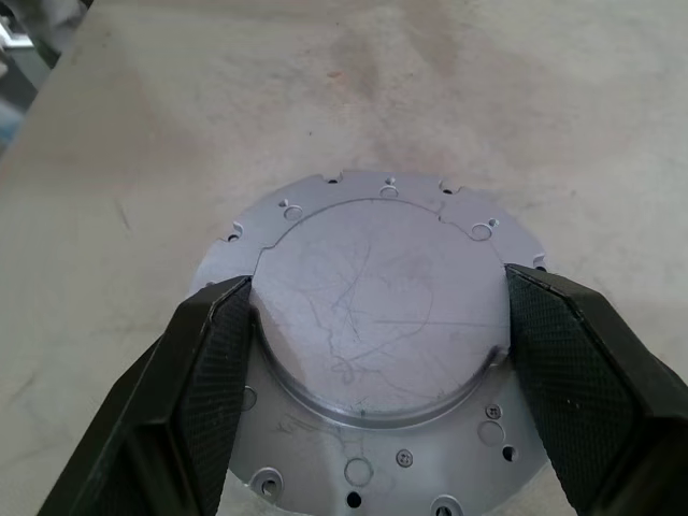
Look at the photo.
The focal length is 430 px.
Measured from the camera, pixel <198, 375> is 6.4 cm away.
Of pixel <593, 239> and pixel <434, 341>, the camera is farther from pixel <593, 239>.
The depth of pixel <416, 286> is 9.6 cm.
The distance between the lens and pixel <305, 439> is 8.2 cm.
